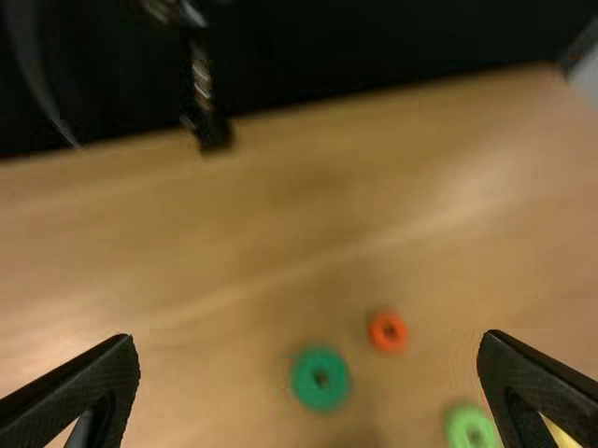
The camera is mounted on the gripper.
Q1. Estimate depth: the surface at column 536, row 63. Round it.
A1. 0.81 m, roughly.

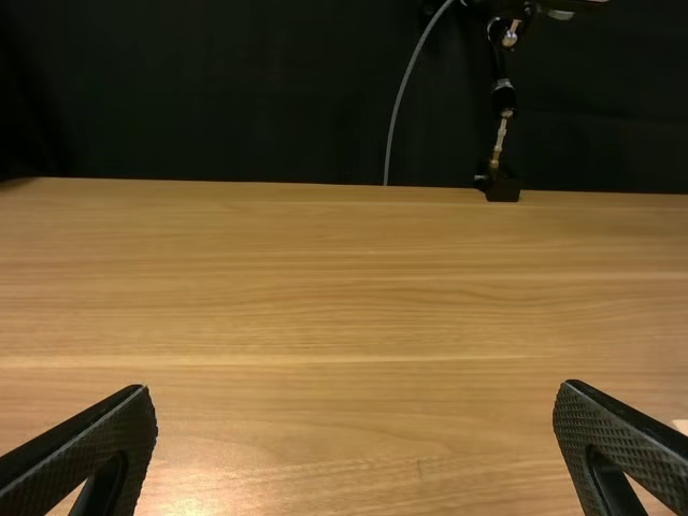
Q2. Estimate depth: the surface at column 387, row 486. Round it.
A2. 0.23 m, roughly.

